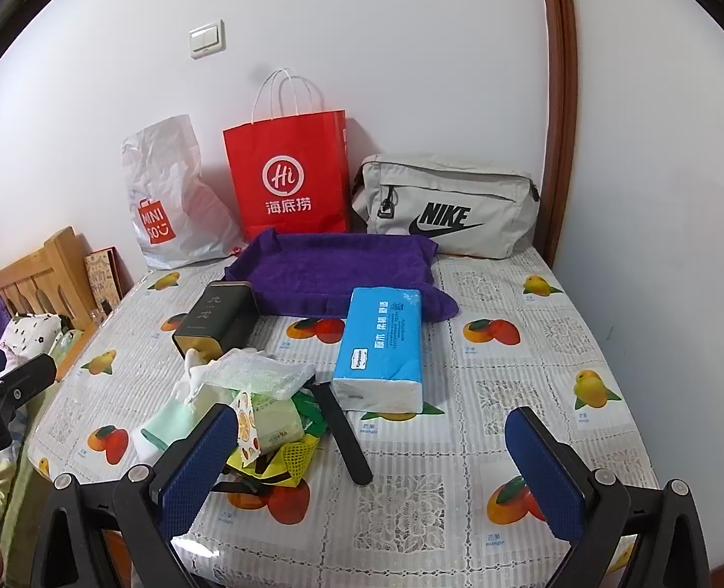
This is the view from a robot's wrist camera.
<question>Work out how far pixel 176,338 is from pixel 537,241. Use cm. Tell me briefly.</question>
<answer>Somewhere around 82.0 centimeters.</answer>
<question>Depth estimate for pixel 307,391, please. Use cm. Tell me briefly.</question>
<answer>Depth: 34.9 centimeters.</answer>
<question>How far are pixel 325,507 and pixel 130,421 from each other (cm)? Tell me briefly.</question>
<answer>Roughly 28.2 centimeters.</answer>
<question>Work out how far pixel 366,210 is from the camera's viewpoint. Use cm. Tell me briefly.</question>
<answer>Roughly 62.1 centimeters from the viewpoint.</answer>
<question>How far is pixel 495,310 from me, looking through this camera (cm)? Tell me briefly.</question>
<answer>Around 45.0 centimeters.</answer>
